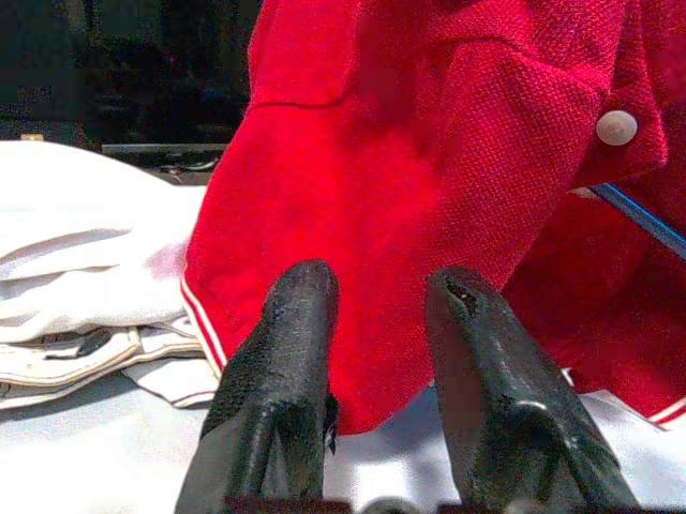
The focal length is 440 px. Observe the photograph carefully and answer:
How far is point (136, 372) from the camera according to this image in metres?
0.21

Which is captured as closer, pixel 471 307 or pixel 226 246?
pixel 471 307

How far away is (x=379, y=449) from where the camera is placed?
0.643 feet

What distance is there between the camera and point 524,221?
4.29 inches

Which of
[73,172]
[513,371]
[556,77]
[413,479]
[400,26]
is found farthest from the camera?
[73,172]

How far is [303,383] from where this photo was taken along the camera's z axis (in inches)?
2.39

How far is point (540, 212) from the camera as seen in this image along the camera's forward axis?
108 millimetres

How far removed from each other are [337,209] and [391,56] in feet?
0.20

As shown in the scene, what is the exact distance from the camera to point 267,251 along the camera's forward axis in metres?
0.19

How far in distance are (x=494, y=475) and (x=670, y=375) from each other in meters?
0.19

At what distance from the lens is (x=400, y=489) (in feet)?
0.57

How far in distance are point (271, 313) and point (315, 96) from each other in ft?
0.45

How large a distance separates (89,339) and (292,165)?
130mm

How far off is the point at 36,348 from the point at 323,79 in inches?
7.11

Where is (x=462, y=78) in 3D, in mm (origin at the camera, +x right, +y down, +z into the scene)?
(30, -46, 112)

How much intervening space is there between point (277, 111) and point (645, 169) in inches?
5.60

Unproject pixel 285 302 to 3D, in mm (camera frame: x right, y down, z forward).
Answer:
(-11, 8, 74)

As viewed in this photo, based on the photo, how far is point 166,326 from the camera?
8.59 inches

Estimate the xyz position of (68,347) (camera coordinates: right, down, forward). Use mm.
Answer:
(-135, 44, 209)

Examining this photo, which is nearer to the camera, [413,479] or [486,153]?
[486,153]

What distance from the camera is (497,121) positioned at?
0.10 metres

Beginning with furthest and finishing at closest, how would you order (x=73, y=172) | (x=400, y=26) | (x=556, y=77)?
(x=73, y=172), (x=400, y=26), (x=556, y=77)

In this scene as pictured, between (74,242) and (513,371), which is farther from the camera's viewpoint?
(74,242)
